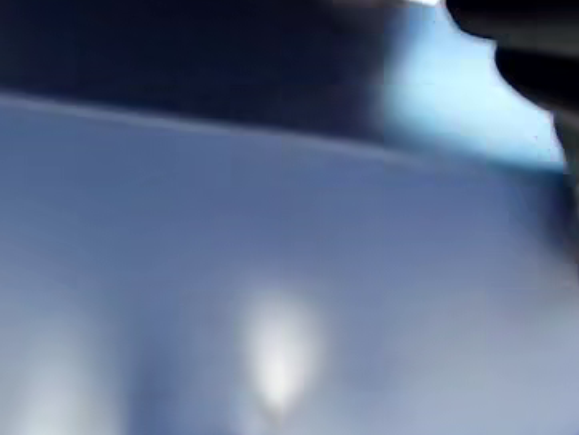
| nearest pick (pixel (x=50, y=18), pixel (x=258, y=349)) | Pixel (x=50, y=18). |
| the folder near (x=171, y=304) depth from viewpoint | 0.10 m. |
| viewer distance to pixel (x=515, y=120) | 0.09 m. |
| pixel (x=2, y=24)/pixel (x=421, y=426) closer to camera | Pixel (x=2, y=24). |
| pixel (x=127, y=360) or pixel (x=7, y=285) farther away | Pixel (x=127, y=360). |
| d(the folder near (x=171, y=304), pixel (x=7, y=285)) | 0.03 m. |
